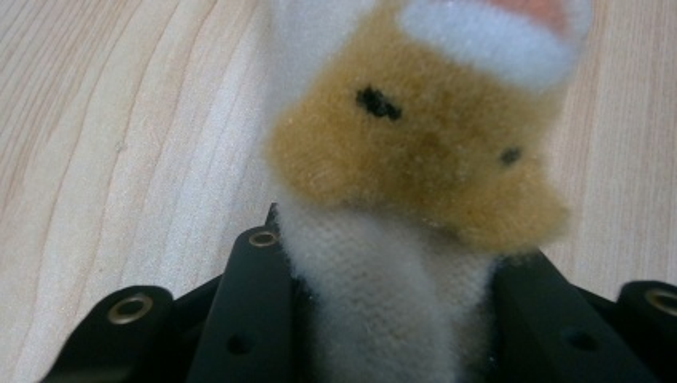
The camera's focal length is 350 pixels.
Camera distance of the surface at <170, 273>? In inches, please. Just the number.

4.1

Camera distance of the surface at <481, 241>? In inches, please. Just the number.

2.7

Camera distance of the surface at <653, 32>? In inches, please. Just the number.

5.1

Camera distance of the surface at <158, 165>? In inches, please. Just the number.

4.5

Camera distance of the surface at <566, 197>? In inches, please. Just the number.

4.3

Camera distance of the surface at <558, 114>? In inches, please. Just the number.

4.7

